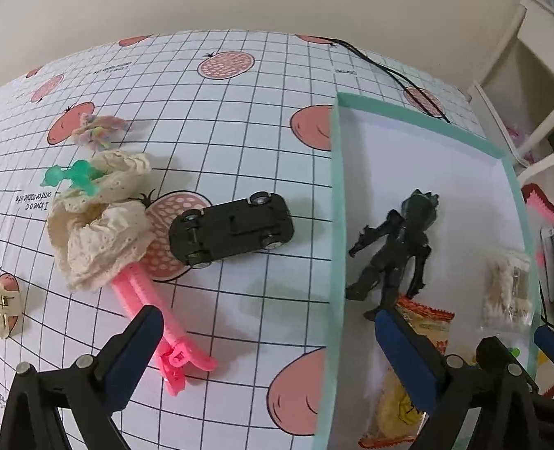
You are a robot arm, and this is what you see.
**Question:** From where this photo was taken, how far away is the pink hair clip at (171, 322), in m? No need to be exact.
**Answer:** 0.11 m

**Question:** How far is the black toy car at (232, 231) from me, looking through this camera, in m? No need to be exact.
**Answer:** 0.13 m

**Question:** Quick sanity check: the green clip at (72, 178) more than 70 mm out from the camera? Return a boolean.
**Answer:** true

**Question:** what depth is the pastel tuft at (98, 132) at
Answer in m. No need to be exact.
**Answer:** 0.14 m

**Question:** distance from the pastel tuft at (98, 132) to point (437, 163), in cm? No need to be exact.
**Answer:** 27 cm

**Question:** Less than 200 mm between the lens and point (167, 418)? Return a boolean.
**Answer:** true

